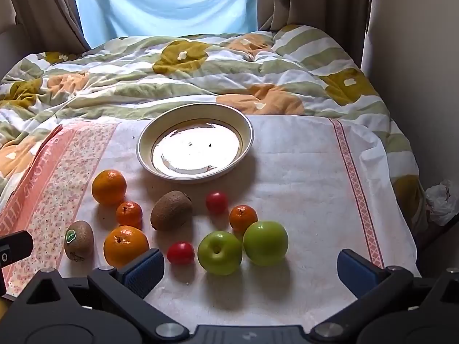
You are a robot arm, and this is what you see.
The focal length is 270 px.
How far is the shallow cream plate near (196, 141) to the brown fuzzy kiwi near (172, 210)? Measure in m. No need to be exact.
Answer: 0.17
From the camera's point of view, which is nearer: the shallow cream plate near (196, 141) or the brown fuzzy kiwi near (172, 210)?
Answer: brown fuzzy kiwi
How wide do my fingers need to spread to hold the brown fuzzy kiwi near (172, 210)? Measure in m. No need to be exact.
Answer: 0.06
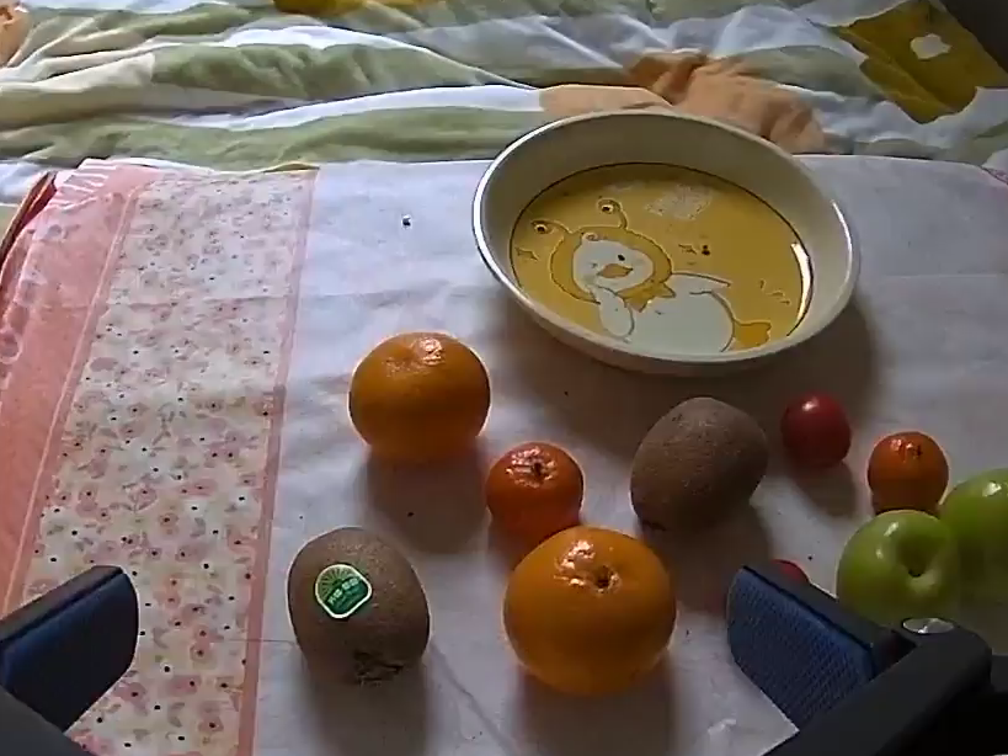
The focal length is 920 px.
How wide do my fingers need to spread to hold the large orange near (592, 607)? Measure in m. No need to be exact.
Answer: 0.06
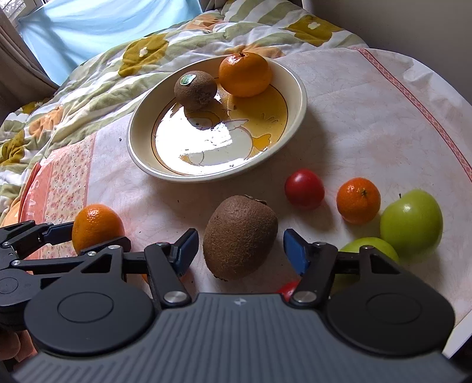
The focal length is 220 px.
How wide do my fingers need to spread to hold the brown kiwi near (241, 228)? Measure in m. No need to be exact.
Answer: 0.04
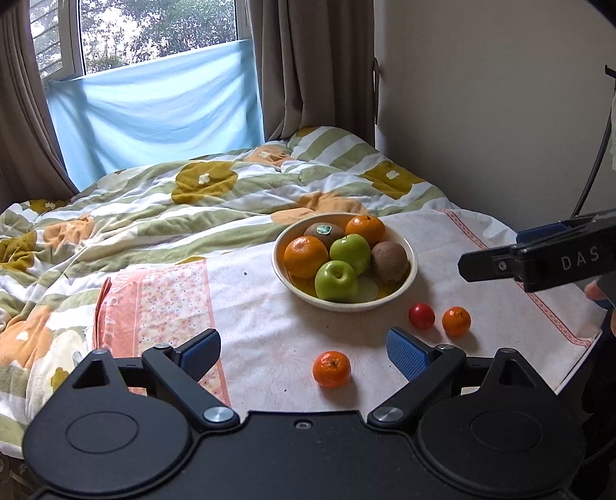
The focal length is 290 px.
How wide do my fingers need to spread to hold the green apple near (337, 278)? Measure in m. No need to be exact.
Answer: 0.05
